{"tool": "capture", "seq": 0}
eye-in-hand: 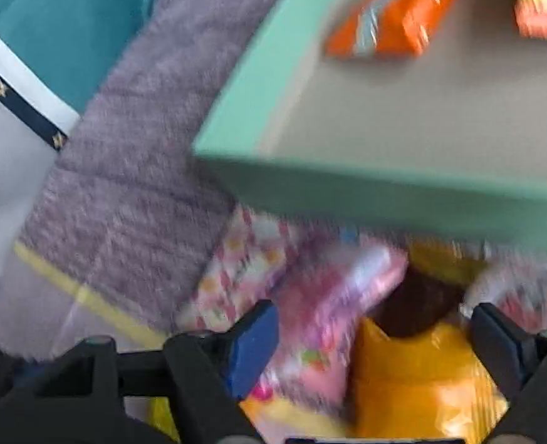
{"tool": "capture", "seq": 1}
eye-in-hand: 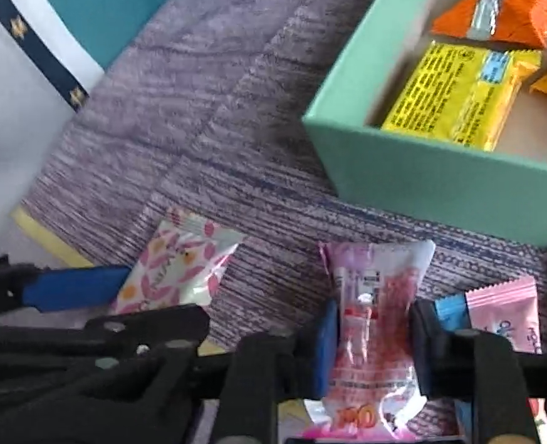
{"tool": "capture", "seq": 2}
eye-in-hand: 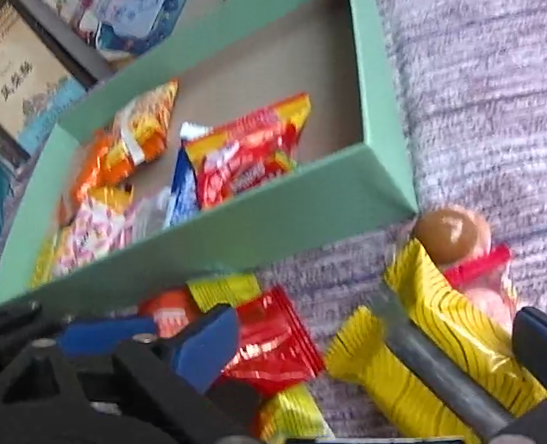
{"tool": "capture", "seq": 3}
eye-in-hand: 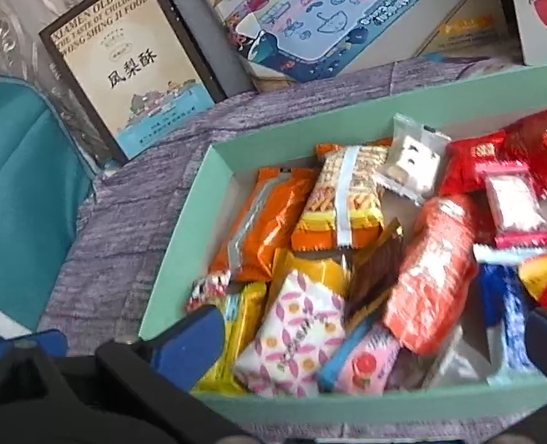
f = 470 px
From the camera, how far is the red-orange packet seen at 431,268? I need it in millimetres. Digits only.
269
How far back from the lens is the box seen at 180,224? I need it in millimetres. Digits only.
379
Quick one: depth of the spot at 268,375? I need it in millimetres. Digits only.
280
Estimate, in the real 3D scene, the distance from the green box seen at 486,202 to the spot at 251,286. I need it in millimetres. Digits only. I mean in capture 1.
112
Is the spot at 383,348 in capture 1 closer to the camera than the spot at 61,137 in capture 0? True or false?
true
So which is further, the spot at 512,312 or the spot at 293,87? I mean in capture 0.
spot at 293,87
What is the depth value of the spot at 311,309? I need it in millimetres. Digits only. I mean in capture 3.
293
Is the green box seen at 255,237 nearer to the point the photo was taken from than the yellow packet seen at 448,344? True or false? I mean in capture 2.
false
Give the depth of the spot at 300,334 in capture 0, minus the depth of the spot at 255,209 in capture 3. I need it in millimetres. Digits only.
-201
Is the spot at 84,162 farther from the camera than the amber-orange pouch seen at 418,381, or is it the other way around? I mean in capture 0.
spot at 84,162
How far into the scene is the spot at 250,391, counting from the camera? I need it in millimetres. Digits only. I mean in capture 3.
299
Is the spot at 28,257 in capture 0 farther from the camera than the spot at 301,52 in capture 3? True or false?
false
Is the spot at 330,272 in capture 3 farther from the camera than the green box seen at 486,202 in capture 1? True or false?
true
